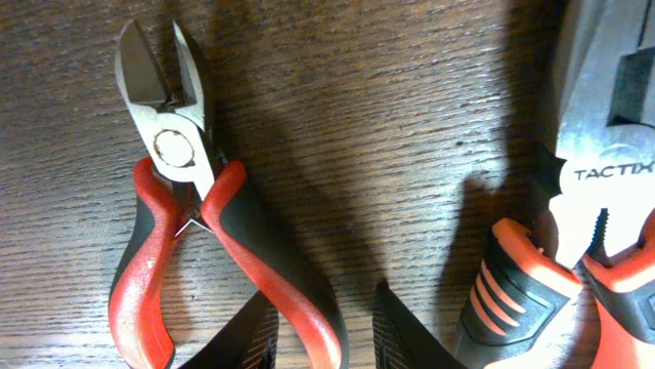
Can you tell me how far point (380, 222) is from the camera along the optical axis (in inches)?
3.28

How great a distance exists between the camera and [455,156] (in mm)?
73

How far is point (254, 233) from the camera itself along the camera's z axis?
0.075 m

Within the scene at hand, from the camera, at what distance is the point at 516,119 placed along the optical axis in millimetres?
68

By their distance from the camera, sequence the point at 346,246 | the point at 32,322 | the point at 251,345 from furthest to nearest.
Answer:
the point at 32,322, the point at 346,246, the point at 251,345

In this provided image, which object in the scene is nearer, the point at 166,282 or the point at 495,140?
the point at 495,140

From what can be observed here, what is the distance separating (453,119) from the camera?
69 millimetres

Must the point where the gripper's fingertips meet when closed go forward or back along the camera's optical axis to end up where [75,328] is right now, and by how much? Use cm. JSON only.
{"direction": "forward", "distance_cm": 2.3}

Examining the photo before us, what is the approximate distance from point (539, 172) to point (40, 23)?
0.104 meters

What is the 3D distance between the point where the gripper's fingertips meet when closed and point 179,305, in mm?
48

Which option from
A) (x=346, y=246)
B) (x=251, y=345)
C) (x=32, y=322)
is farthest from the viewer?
(x=32, y=322)

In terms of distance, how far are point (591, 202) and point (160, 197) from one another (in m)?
0.085

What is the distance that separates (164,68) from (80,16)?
0.058 feet

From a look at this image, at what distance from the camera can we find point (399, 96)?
0.067 metres

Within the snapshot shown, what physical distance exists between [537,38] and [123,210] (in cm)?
10.3

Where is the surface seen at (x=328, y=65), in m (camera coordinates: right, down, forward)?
(0.001, -0.023, 0.066)

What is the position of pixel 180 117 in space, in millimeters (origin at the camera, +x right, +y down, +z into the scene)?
(-28, -13, 64)

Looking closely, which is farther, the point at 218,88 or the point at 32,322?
the point at 32,322

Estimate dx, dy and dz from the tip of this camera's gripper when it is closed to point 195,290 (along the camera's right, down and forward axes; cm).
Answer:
(-3.9, -0.2, 0.7)

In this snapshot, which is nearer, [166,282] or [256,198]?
[256,198]

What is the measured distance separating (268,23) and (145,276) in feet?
0.218

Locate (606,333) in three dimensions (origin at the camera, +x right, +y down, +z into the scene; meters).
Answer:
(0.075, 0.040, 0.088)

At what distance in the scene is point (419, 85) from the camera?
0.066 m

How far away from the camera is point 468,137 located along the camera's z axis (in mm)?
70

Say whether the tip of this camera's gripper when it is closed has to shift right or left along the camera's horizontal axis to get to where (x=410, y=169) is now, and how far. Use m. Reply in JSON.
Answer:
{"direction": "right", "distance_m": 0.020}

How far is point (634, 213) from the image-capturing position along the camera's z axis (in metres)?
0.061
